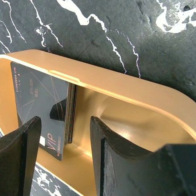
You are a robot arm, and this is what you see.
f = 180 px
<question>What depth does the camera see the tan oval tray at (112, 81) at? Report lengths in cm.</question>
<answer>11.1 cm.</answer>
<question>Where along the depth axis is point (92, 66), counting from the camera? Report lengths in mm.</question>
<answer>135 mm.</answer>
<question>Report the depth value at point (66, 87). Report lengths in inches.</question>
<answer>5.1 in.</answer>
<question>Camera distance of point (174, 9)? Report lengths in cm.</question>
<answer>10.9 cm.</answer>
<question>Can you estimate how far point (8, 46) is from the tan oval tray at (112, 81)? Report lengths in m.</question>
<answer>0.147 m.</answer>
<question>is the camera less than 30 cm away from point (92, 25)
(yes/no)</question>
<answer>Yes.</answer>
